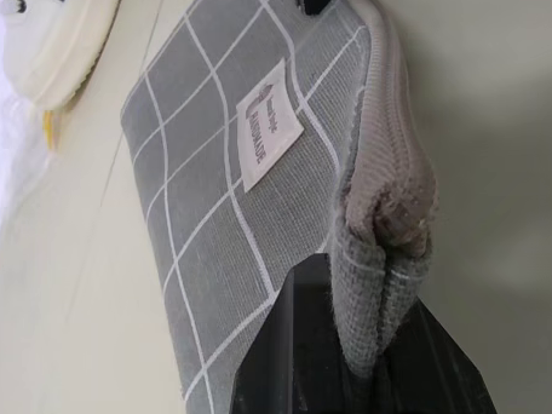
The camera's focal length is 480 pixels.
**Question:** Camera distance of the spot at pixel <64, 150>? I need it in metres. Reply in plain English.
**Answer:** Seen from the camera, the spot at pixel <64, 150> lies at a depth of 0.436 metres.

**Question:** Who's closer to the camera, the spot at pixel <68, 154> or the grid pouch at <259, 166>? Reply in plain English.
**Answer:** Of the spot at pixel <68, 154> and the grid pouch at <259, 166>, the camera is closer to the grid pouch at <259, 166>.

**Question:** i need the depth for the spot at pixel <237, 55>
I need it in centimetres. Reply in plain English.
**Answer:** Seen from the camera, the spot at pixel <237, 55> lies at a depth of 18.4 centimetres.

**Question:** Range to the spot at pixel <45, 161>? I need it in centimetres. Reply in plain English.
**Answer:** The camera is separated from the spot at pixel <45, 161> by 48.2 centimetres.

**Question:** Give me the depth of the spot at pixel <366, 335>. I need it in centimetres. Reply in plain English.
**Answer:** The estimated depth of the spot at pixel <366, 335> from the camera is 6.2 centimetres.

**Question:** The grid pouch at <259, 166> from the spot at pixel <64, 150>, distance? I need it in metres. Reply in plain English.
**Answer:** As the crow flies, the grid pouch at <259, 166> to the spot at pixel <64, 150> is 0.346 metres.

